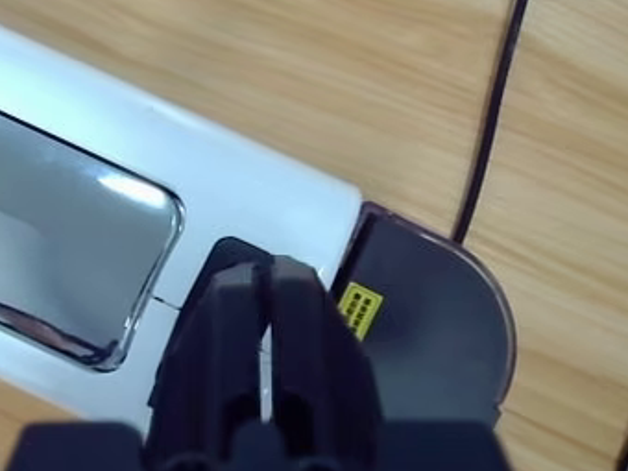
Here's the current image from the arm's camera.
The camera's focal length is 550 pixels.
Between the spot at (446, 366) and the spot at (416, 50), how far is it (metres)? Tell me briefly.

Just about 0.241 metres.

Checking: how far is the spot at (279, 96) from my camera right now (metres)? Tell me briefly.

Looks like 0.361 metres.

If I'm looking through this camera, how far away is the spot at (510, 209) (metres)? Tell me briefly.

Depth: 0.362 metres.

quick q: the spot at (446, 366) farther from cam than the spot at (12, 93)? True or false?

True

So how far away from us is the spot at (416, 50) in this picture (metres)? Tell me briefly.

Roughly 0.366 metres from the viewpoint.

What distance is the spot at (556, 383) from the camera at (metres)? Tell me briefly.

Somewhere near 0.357 metres.

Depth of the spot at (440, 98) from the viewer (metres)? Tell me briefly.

I'd say 0.365 metres.

